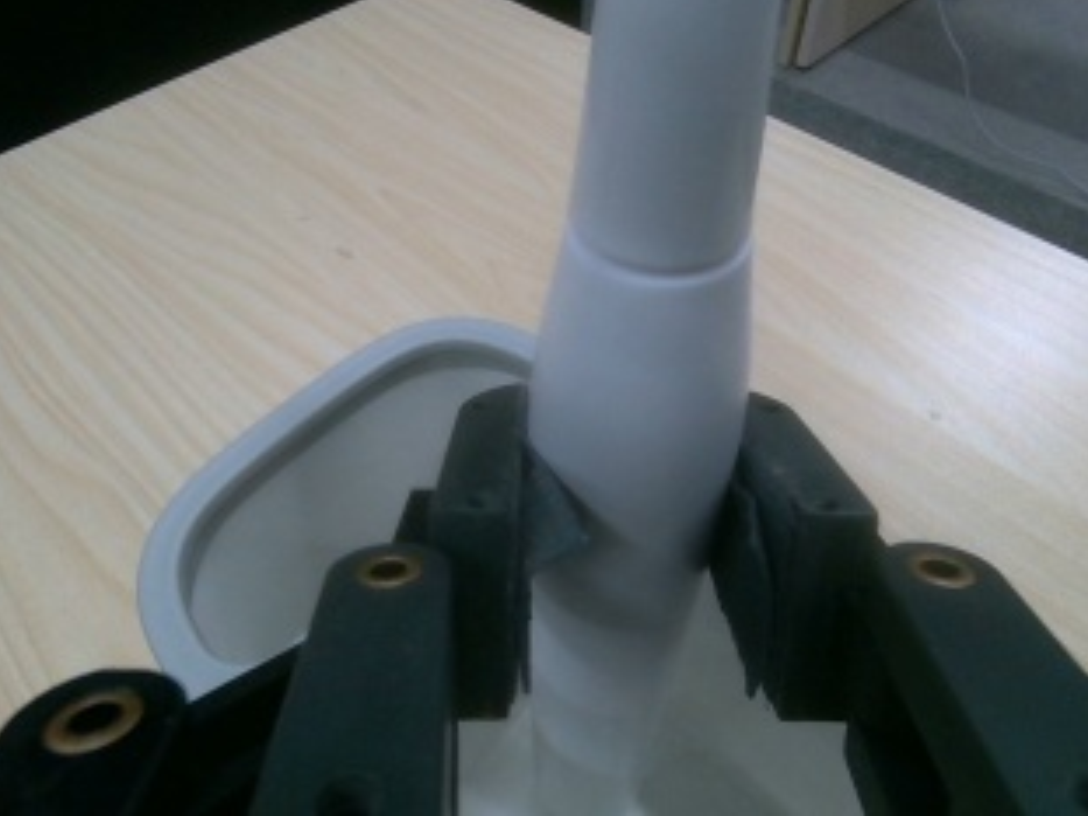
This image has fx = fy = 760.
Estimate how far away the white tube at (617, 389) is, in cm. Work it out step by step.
Physical size ≈ 2.5 cm
Edge pixels: (532, 381), (745, 402)
Apparent size = sqrt((745 - 532)^2 + (402 - 381)^2) = 214 px
Distance = focal length * physical size / apparent size = 760 * 2.5 / 214 = 8.9 cm
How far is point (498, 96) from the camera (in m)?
0.38
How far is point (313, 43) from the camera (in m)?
0.43
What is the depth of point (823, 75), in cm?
174.9
